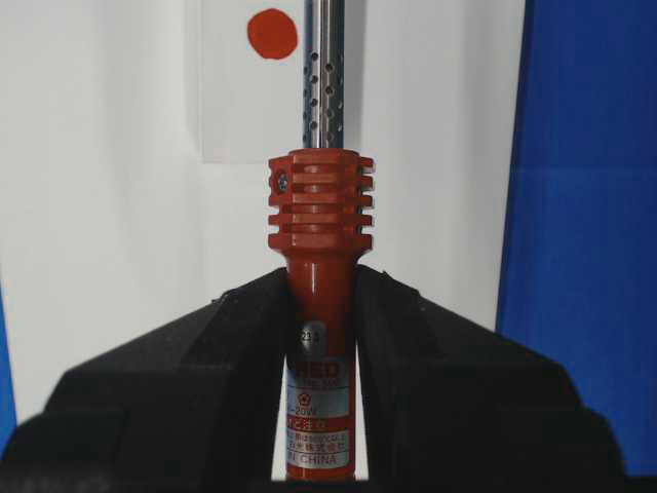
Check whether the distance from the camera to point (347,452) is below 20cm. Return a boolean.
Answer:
True
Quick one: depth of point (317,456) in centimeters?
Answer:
Roughly 14.8cm
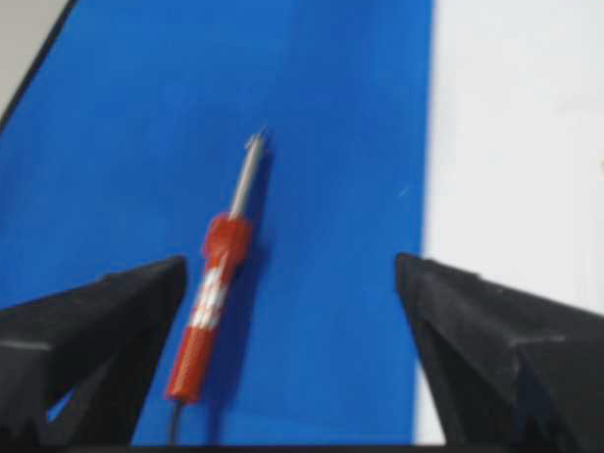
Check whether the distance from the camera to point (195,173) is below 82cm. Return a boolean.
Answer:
True
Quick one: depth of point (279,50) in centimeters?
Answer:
Roughly 43.3cm
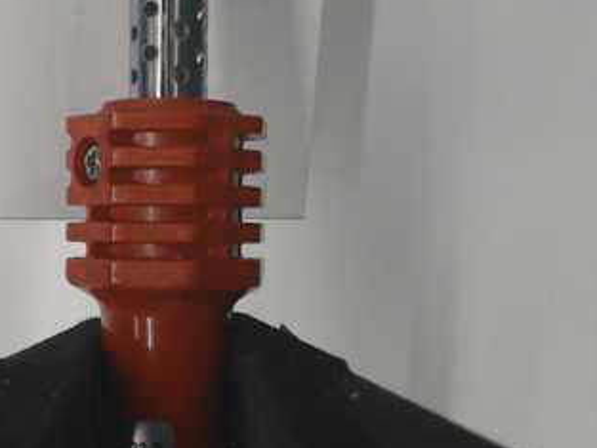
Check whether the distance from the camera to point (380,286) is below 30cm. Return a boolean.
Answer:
True
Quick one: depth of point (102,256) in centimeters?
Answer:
Roughly 15.0cm
